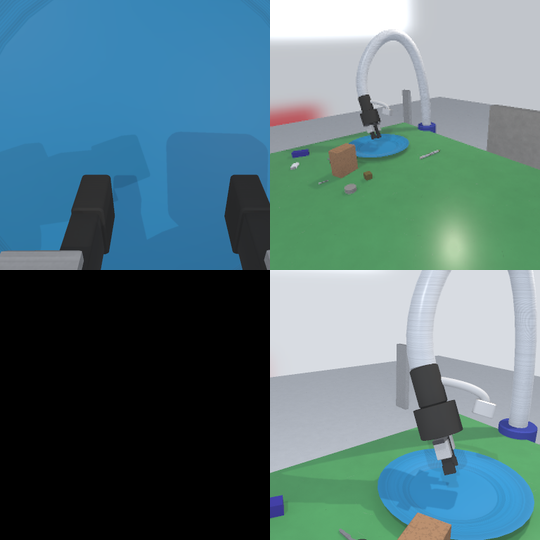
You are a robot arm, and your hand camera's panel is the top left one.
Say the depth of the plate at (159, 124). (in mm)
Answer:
128 millimetres.
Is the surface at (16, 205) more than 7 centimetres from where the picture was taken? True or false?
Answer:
True.
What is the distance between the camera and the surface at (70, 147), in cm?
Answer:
12.4 centimetres.
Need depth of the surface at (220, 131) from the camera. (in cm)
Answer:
13.4 centimetres.
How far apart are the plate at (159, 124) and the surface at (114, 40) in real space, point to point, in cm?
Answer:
3.8 centimetres.
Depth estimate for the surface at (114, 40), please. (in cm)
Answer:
11.9 centimetres.
